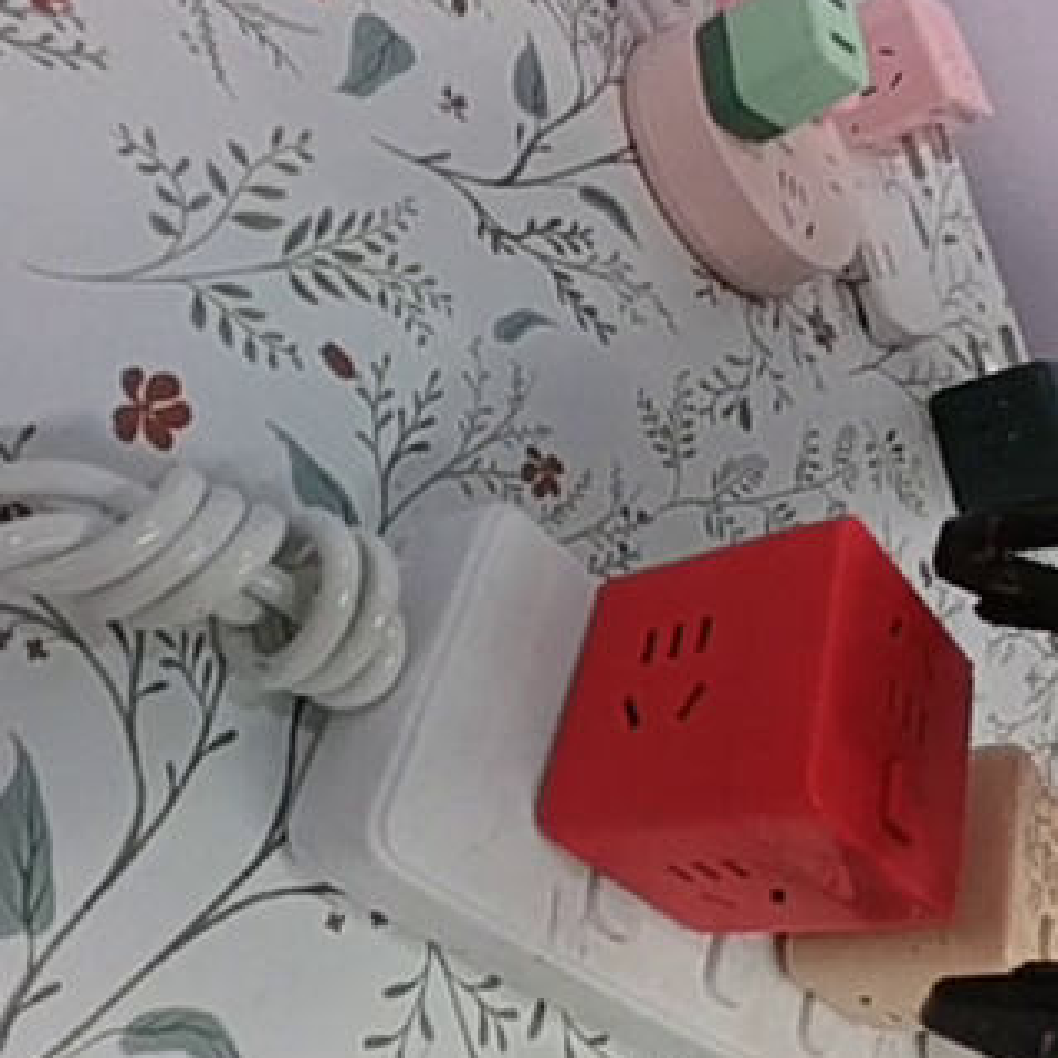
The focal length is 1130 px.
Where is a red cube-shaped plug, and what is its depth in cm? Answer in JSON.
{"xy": [761, 757], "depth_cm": 17.8}
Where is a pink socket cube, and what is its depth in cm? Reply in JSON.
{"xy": [923, 61], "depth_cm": 42.5}
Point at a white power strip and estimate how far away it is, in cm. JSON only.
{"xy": [412, 814], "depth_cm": 18.6}
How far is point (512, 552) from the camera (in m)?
0.217
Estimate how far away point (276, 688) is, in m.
0.207
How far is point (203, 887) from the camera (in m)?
0.188
